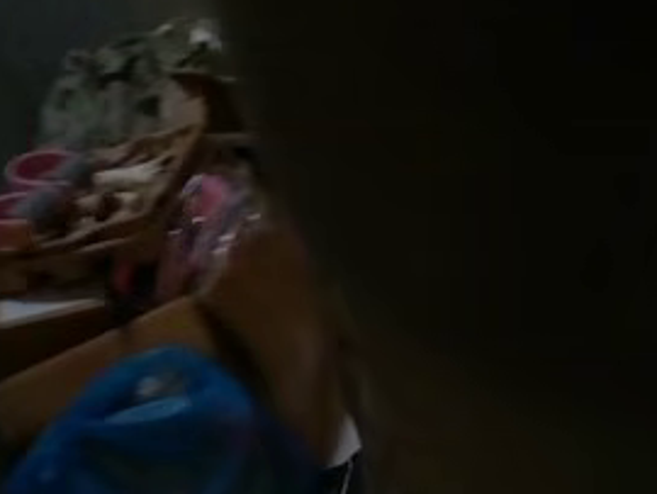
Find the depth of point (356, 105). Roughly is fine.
2 in
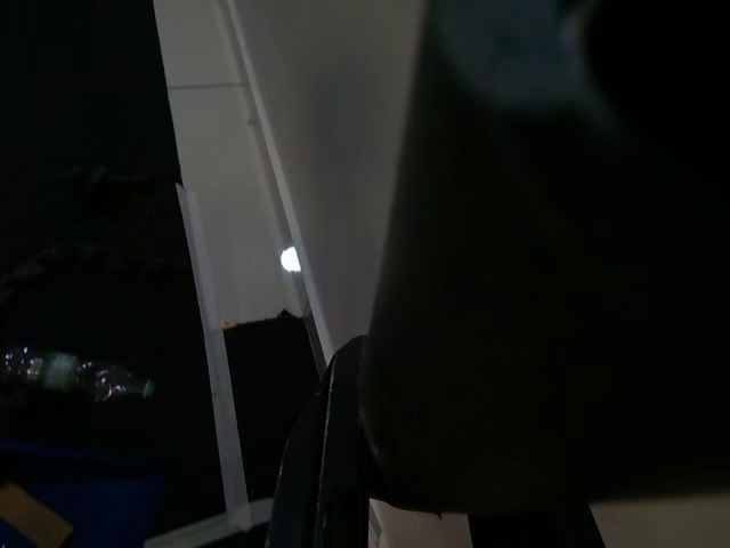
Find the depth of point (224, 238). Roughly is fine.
32 in
